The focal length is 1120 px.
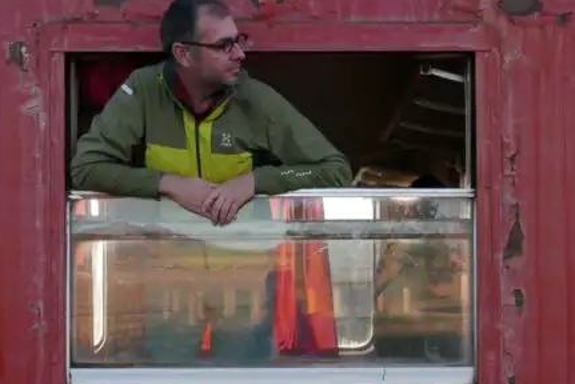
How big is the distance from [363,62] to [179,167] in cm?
60

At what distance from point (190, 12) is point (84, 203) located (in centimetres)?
58

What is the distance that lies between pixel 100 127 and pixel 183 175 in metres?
0.26

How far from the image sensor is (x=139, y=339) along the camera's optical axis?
9.85 ft

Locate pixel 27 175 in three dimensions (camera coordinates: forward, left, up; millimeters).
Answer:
(3023, 697, 43)

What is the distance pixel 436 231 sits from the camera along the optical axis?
3.02m

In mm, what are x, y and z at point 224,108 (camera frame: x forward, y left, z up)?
(3121, 173, 227)

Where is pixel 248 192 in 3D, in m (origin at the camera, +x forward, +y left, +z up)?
(3.00, 0.10, 0.00)

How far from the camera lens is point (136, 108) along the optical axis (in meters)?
3.07

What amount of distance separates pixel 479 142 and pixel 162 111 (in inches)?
34.1

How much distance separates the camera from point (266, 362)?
2.99 meters

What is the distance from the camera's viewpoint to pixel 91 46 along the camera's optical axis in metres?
3.06

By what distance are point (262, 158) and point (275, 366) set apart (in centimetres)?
59

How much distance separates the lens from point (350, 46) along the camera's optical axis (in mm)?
3054

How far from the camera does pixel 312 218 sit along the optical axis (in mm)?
3020

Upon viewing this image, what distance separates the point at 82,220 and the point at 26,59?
458mm

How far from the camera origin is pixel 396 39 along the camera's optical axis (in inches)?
120

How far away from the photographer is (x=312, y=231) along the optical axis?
302 centimetres
